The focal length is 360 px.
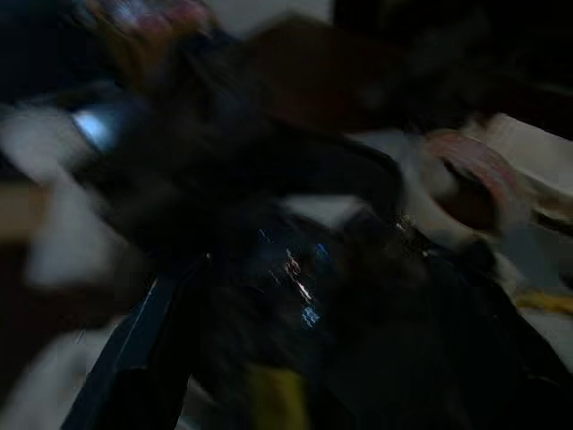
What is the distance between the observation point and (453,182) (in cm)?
25.8

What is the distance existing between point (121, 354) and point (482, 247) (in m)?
0.203

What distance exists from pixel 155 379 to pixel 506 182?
25.6 centimetres

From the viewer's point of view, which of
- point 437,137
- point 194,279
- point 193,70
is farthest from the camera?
point 437,137

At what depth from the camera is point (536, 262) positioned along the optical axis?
0.211 metres

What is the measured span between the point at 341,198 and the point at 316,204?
0.021 m

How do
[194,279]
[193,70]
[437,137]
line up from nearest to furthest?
[194,279] → [193,70] → [437,137]

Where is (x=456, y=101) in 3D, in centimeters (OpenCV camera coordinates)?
(13.1, -8.4, 27.7)

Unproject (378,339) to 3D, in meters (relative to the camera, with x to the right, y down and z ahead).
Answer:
(0.043, 0.060, 0.169)

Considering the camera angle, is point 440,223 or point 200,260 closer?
point 200,260

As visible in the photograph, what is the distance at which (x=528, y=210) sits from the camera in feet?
0.772

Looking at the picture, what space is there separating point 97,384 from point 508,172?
0.889 ft

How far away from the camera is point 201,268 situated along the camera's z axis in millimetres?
96

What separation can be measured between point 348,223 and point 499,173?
0.417ft

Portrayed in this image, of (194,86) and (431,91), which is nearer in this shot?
(194,86)

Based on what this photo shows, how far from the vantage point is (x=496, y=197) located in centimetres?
24.5

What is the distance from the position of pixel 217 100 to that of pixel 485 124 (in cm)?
22.8

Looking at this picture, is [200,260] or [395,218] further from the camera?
[395,218]

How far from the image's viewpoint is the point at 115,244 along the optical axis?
187mm

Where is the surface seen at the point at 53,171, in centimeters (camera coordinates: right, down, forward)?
(-14.3, -2.4, 22.3)

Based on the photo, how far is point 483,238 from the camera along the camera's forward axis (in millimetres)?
217

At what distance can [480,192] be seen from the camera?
25.6cm

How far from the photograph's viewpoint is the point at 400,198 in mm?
225
